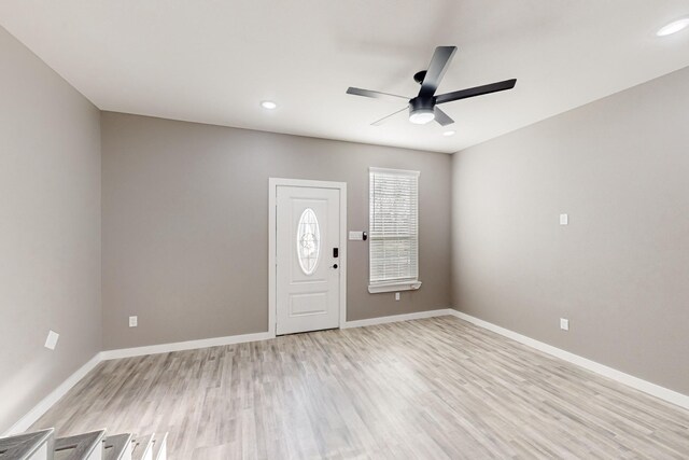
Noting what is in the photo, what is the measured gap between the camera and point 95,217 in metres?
3.23

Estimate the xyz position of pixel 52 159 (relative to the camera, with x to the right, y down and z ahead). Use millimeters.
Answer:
(-2458, -588, 2502)

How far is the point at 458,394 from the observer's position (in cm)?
262

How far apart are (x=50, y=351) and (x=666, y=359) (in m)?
5.20

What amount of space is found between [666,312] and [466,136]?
2821mm

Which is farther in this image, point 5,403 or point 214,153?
point 214,153

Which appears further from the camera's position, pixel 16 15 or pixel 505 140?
pixel 505 140

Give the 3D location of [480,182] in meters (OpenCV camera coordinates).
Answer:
(2.09, -0.73, 4.57)

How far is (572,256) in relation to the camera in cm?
329

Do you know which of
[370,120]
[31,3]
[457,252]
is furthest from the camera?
[457,252]

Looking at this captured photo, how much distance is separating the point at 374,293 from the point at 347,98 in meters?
2.85

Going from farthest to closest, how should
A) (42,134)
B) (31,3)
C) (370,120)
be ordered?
(370,120)
(42,134)
(31,3)

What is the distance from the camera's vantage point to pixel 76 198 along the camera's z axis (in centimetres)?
287

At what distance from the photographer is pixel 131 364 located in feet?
10.6

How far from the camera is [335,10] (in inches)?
71.9

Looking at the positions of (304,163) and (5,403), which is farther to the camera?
(304,163)

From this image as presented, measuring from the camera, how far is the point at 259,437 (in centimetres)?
209

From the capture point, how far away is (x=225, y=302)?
3809 mm

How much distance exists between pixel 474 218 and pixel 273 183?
3.10m

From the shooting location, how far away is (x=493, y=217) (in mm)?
4336

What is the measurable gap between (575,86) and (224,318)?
4551 millimetres

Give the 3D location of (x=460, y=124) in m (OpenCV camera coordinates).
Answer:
(1.45, -1.32, 3.73)

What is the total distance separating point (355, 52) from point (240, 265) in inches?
112
